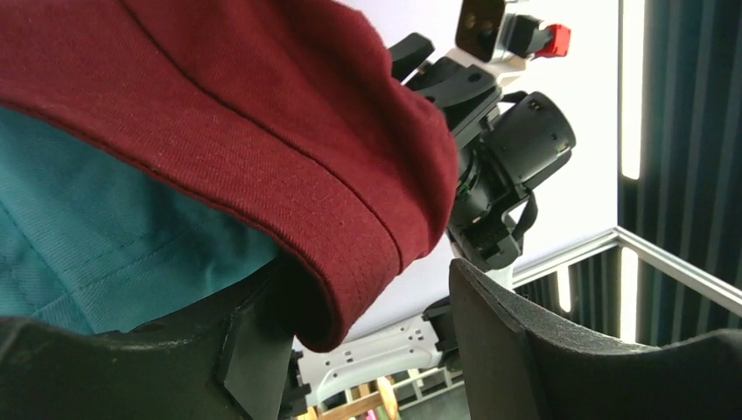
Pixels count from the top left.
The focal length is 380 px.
end effector approach offset of the dark red hat:
25 mm
left or right from the gripper to the dark red hat:
left
